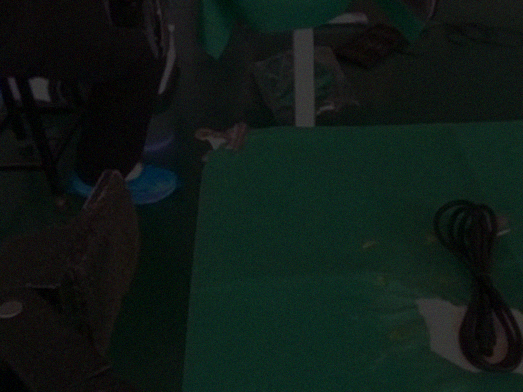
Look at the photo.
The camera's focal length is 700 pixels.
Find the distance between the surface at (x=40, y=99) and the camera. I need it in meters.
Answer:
Roughly 2.273 m
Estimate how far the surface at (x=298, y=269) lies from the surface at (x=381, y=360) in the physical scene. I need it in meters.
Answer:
Roughly 0.140 m
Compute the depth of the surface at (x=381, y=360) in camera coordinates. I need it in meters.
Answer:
Roughly 0.631 m
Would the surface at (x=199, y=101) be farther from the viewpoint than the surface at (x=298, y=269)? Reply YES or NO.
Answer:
YES
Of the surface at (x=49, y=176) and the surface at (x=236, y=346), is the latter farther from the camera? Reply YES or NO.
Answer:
NO
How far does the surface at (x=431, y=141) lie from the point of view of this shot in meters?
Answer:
Roughly 0.898 m
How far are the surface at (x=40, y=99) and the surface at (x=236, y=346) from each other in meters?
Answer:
Roughly 1.810 m
